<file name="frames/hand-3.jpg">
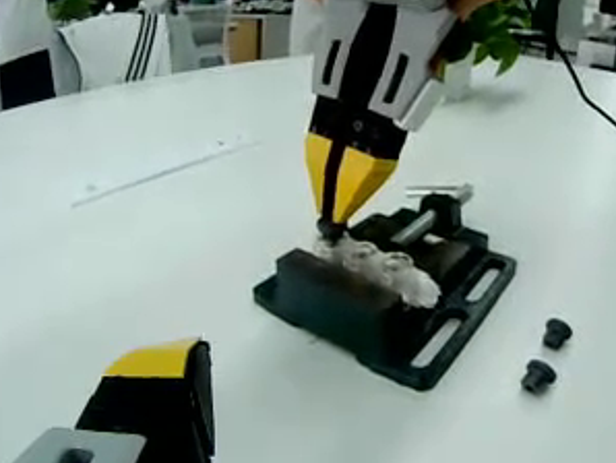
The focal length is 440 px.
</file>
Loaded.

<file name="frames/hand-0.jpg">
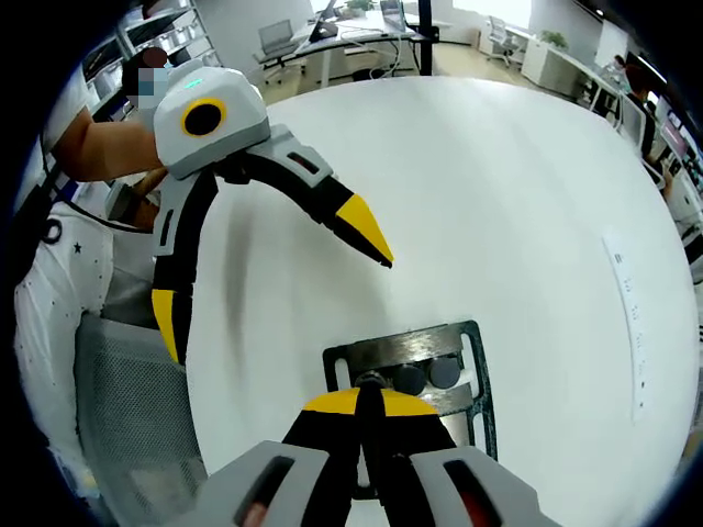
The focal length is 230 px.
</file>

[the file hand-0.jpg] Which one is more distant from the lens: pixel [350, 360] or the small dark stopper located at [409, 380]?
pixel [350, 360]
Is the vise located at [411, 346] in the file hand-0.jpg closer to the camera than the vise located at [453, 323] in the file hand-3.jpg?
Yep.
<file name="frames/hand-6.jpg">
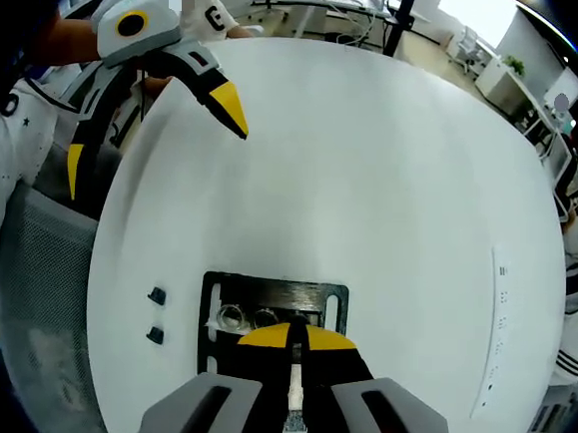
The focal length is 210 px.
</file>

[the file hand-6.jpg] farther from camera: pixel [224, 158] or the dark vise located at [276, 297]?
pixel [224, 158]
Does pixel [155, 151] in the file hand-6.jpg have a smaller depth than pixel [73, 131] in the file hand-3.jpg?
Yep.
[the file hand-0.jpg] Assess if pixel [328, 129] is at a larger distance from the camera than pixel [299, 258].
Yep.
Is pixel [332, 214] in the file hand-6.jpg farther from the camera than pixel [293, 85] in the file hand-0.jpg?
Nope.
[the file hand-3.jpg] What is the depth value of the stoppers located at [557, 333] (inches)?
9.3
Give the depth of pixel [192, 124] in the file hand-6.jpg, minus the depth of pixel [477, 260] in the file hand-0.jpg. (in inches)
1.7
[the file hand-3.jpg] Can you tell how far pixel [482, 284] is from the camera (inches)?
12.0
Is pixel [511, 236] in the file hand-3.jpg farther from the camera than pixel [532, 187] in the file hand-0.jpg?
Yep.
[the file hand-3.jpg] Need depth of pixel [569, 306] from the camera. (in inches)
10.7
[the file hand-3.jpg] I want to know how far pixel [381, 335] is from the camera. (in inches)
9.2
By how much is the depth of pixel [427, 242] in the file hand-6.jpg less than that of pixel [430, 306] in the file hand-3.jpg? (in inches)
1.9
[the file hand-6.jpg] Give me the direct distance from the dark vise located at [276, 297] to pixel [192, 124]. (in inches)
10.1
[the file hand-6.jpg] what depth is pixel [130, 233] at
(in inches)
7.9
